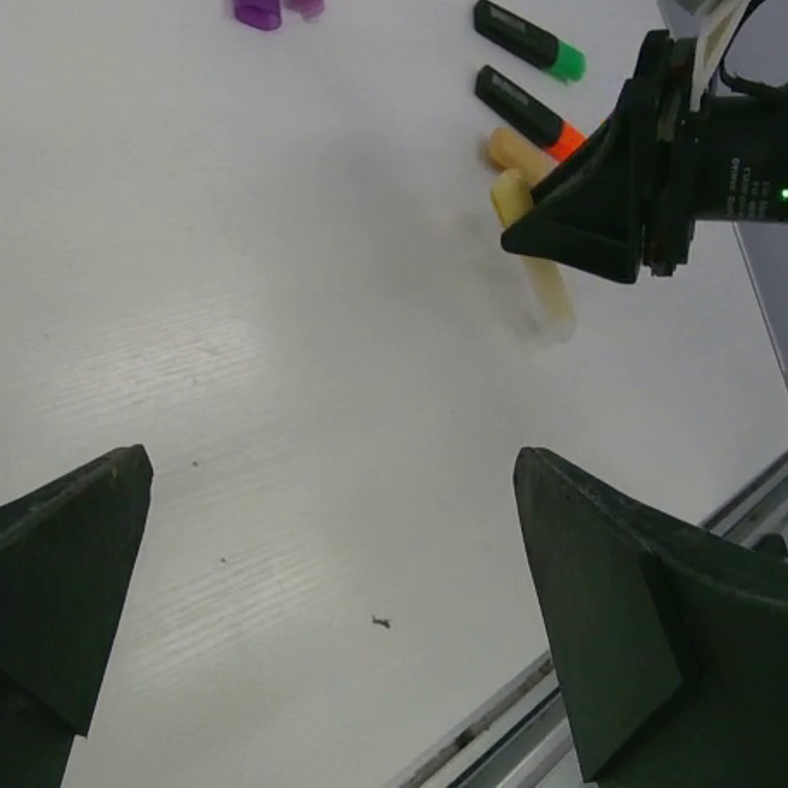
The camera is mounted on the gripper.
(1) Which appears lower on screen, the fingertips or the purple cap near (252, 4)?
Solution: the fingertips
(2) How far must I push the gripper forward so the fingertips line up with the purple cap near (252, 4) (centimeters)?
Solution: about 29.4cm
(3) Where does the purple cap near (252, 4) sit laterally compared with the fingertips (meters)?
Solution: left 0.048m
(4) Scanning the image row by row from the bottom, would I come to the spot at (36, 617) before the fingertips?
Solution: yes
